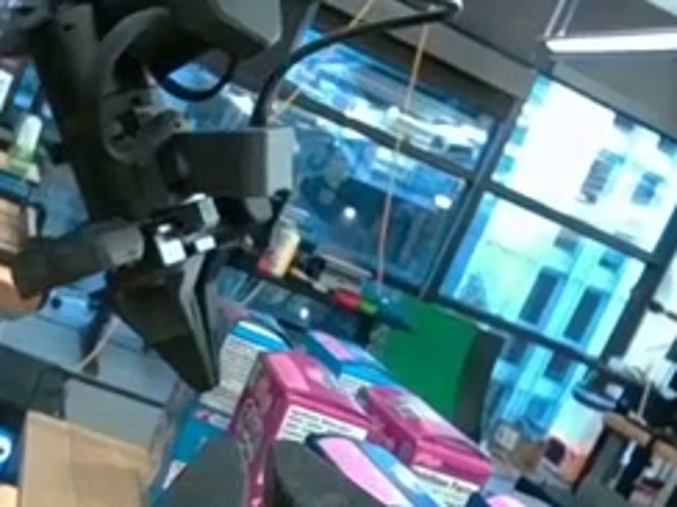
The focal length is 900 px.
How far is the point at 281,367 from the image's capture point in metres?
0.419

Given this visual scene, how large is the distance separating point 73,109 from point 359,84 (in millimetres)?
4355

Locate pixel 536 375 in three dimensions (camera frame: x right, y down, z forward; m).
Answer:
(1.069, 0.684, 5.171)

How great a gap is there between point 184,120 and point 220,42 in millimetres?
53

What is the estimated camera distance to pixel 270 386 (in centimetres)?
40.7

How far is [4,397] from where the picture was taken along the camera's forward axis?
2.011 meters

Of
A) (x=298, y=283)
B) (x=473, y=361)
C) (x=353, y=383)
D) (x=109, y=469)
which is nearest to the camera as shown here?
(x=353, y=383)

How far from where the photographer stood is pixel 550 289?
5.169 m

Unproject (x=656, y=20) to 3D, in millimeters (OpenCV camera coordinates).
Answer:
(1619, -1201, 5133)

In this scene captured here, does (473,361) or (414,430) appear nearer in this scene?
(414,430)

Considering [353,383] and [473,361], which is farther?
[473,361]

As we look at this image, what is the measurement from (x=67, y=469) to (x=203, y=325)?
13.1 centimetres

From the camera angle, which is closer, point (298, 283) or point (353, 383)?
point (353, 383)

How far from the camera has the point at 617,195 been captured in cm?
522.6

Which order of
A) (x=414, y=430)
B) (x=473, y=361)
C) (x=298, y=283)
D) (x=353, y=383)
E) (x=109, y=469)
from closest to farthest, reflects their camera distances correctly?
(x=414, y=430) < (x=353, y=383) < (x=109, y=469) < (x=298, y=283) < (x=473, y=361)

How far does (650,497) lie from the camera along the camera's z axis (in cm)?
381.1

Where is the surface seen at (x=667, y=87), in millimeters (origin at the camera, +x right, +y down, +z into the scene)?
(1711, -869, 5216)

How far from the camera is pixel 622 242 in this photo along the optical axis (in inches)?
207.04

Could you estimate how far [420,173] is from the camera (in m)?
4.874

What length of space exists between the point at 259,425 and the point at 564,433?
4.728m

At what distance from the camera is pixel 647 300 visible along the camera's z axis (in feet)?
17.353

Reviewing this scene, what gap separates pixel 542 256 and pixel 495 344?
1.775ft

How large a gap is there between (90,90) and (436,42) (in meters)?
4.506
